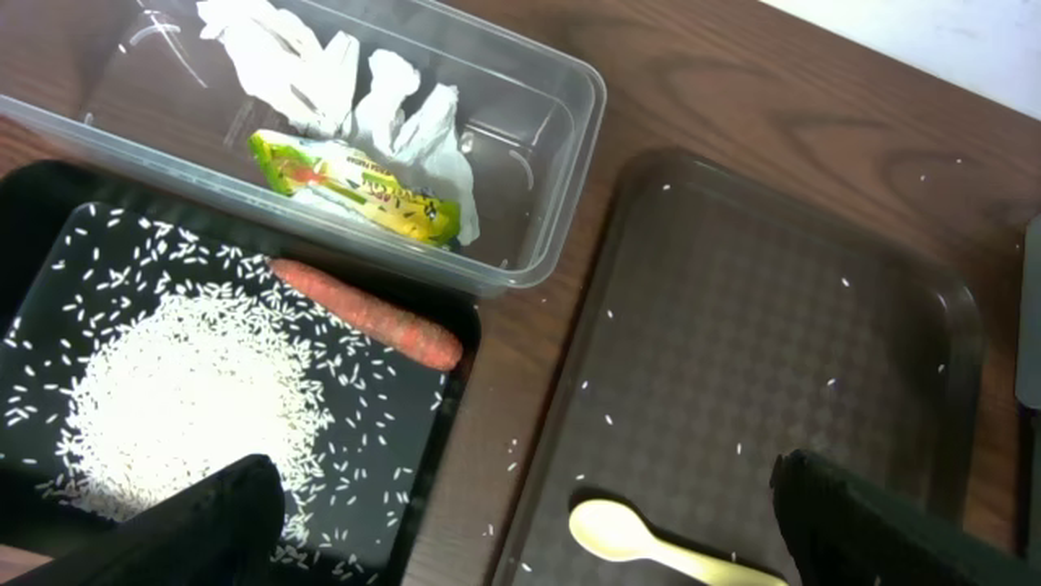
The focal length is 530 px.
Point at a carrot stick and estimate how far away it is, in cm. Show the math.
Position in the image: (378, 318)
Opposite edges: (270, 264), (460, 359)
Apparent size = sqrt((460 - 270)^2 + (359 - 264)^2) = 212 px
Real size ≈ 13.1 cm
Depth = focal length * real size / apparent size = 530 * 13.1 / 212 = 32.8 cm
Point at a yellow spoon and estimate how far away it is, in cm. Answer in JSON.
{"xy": [612, 534], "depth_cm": 32.7}
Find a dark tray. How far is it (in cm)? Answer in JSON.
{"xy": [775, 336], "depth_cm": 38.2}
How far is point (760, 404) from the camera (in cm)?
37.0
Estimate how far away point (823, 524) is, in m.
0.08
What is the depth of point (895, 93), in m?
0.45
